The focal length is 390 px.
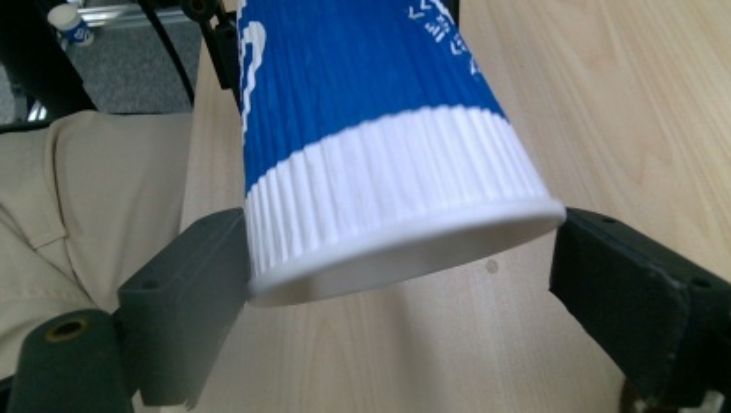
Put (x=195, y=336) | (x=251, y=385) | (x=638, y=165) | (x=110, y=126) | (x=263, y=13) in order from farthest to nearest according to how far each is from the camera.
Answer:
(x=110, y=126)
(x=638, y=165)
(x=251, y=385)
(x=263, y=13)
(x=195, y=336)

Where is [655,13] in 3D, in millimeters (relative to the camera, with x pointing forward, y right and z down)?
(253, 193, -129)

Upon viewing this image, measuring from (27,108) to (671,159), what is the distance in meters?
1.302

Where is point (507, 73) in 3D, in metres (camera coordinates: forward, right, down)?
(0.232, 0.086, -0.081)

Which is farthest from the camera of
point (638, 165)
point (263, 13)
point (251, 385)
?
point (638, 165)

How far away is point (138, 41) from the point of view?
1121mm

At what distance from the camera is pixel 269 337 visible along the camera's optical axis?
0.169 meters

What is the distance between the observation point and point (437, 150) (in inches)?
3.01

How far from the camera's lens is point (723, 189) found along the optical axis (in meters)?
0.197

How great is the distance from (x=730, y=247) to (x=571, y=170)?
0.261ft

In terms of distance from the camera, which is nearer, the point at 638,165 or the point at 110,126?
the point at 638,165

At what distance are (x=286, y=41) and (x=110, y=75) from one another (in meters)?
1.256

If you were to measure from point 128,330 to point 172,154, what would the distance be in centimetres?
27.3

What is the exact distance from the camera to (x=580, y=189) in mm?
198

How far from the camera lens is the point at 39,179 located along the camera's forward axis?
0.904 ft

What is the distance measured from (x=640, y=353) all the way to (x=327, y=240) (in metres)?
0.063

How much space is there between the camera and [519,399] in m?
0.158

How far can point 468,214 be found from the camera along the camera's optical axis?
7.0 centimetres

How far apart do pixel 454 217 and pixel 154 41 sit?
1323 mm

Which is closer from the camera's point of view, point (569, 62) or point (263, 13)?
point (263, 13)

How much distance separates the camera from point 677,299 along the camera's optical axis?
0.208 ft

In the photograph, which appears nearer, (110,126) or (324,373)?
(324,373)

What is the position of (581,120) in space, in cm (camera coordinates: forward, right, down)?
(21.7, 12.3, -4.9)
